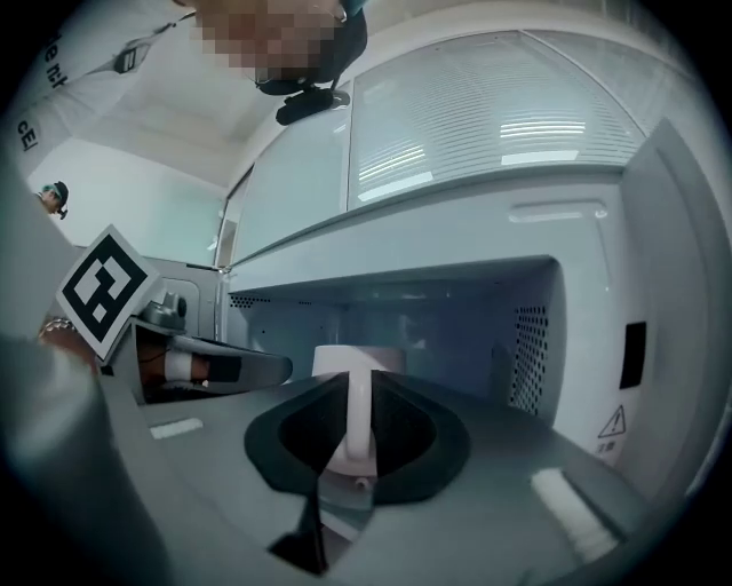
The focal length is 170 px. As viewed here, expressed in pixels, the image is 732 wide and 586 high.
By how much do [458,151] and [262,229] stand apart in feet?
3.642

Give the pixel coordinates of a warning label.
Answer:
(613, 424)

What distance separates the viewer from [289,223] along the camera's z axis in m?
0.811

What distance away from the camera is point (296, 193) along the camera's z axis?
824mm

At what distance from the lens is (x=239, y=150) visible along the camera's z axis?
179.0 centimetres

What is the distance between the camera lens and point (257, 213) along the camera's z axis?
107.0 cm

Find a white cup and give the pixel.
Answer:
(357, 362)

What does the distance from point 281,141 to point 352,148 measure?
43.12 inches

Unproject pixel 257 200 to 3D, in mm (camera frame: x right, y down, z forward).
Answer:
(-845, -687, 1119)

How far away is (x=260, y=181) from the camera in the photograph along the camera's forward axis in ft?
3.858

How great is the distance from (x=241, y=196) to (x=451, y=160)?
8.022 ft

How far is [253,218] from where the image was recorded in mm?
1108

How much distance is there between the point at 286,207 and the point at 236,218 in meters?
1.706

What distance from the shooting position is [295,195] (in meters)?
0.826

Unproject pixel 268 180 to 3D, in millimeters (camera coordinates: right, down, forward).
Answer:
(-754, -833, 1080)

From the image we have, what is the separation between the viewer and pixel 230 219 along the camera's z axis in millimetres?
1920
